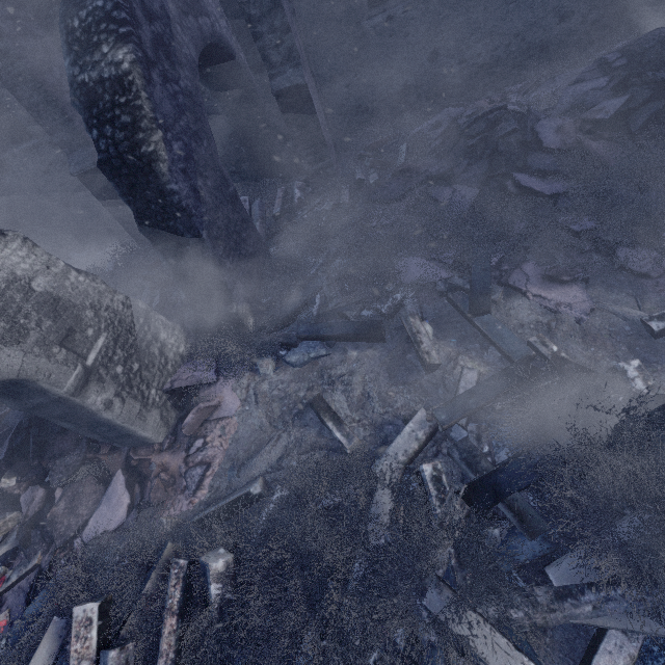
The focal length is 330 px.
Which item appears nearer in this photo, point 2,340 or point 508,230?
point 2,340

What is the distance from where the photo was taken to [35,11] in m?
5.77

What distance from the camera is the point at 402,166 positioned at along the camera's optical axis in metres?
5.97

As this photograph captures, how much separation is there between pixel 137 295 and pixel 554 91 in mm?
8758

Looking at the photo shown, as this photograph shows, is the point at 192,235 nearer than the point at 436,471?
No

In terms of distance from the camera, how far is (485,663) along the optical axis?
227 centimetres

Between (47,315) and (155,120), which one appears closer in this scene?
(47,315)

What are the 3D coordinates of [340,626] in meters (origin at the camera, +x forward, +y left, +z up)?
(2.60, -0.06, -2.29)

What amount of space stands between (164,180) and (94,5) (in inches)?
70.1

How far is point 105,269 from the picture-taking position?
799 centimetres

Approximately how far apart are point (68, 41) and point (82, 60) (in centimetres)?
30

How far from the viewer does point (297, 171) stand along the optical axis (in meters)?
8.07

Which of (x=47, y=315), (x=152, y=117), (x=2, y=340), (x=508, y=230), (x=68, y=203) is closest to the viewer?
(x=2, y=340)

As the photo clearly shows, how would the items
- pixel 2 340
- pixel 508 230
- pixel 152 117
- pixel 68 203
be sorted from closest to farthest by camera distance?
pixel 2 340 → pixel 152 117 → pixel 508 230 → pixel 68 203

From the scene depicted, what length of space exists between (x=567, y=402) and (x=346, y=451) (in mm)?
2171

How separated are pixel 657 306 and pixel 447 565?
3402mm

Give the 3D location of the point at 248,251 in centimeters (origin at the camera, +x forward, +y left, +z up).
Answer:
(529, 133, 128)

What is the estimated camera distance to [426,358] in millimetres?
3793

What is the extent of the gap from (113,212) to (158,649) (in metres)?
7.58

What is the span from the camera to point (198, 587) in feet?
10.1

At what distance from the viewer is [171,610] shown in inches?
114

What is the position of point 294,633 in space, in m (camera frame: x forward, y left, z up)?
(2.66, 0.30, -2.41)

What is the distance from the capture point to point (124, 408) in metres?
3.89
